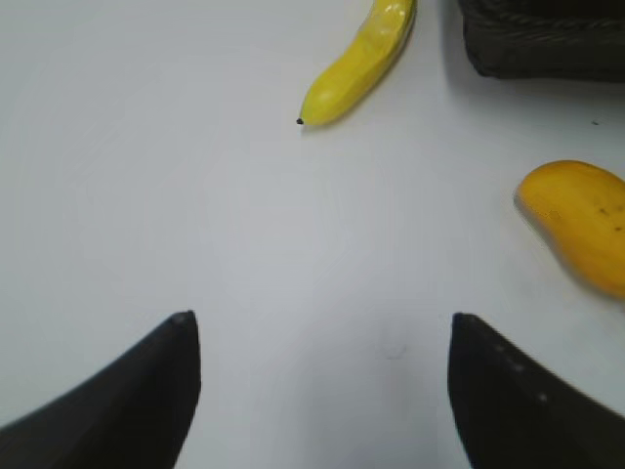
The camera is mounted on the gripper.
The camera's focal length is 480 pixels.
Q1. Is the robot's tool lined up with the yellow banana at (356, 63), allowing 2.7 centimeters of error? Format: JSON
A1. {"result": false}

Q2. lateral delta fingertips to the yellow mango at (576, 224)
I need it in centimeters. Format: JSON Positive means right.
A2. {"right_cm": 16.9}

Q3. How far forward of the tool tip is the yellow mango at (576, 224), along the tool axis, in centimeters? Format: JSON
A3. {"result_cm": 19.8}

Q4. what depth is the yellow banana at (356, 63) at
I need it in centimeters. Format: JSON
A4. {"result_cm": 35.9}

